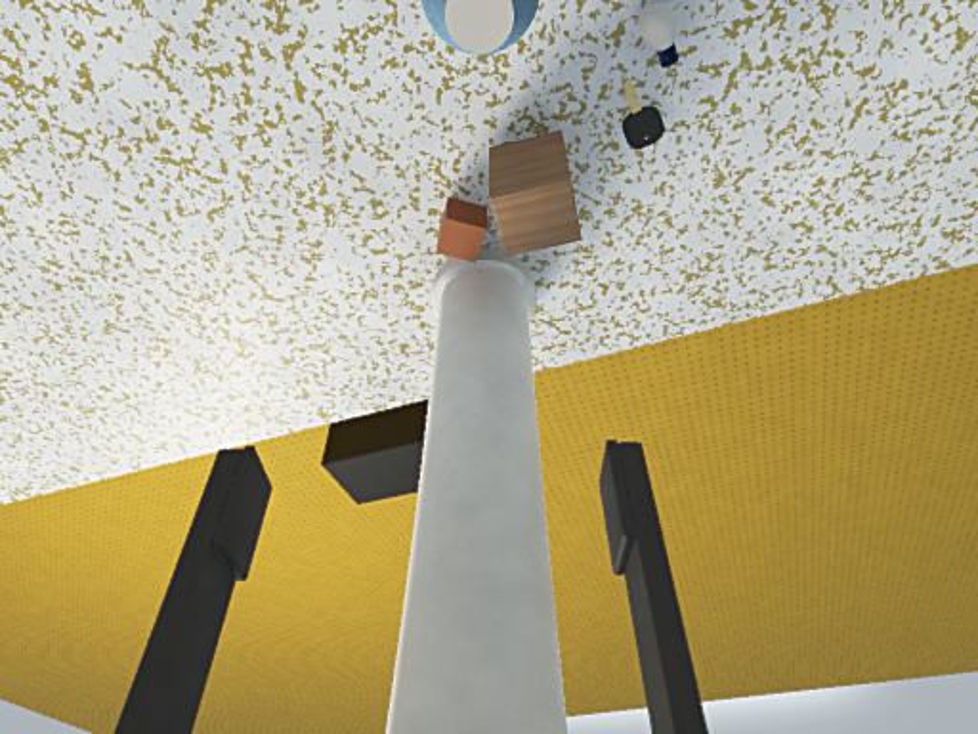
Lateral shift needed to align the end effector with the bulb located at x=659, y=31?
It comes to 11.7 cm to the right.
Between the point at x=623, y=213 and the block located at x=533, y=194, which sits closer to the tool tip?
Go with the block located at x=533, y=194.
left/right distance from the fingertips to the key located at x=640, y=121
It's 11.9 cm to the right.
